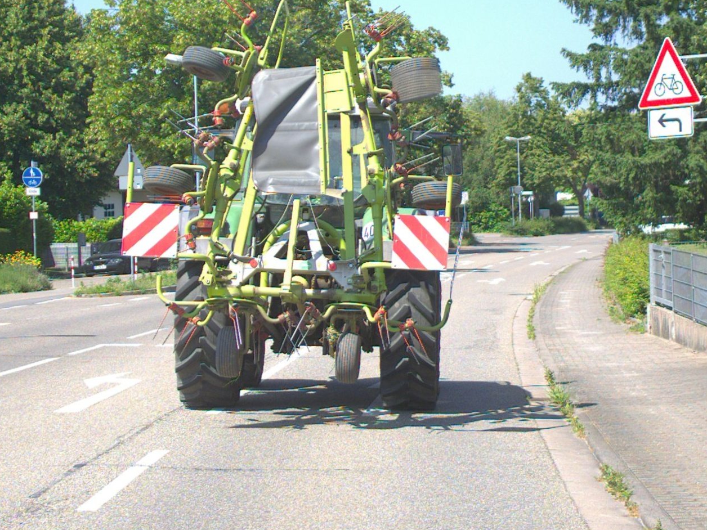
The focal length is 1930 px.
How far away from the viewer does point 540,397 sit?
61.9ft

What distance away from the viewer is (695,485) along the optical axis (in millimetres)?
11856

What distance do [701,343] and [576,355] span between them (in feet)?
5.68

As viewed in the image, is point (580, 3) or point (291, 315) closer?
point (291, 315)

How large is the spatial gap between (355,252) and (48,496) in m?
4.96

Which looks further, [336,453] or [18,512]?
[336,453]

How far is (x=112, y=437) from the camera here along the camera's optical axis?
15.0 metres

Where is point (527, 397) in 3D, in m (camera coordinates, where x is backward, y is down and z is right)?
(-18.91, 1.29, 1.71)

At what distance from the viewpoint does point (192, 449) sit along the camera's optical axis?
14.0m

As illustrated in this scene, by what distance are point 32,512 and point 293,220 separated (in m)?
6.38

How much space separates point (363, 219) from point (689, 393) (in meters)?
4.91

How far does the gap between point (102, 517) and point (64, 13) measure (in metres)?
67.3

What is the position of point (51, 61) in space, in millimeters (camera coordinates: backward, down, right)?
(-75341, -7908, -11805)

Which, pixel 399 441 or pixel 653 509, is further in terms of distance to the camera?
pixel 399 441

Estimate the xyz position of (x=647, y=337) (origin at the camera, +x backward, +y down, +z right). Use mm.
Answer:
(-27428, 1025, 4181)

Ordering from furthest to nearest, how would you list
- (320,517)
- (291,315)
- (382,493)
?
(291,315) → (382,493) → (320,517)

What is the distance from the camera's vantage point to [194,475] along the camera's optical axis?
1253cm

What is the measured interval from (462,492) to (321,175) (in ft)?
11.2

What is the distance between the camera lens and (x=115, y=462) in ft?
43.6

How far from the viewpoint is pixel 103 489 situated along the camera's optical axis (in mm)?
11858

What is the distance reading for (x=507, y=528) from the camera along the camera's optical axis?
33.8ft

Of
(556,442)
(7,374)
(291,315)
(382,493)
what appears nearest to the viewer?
(382,493)

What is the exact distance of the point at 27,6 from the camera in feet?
255
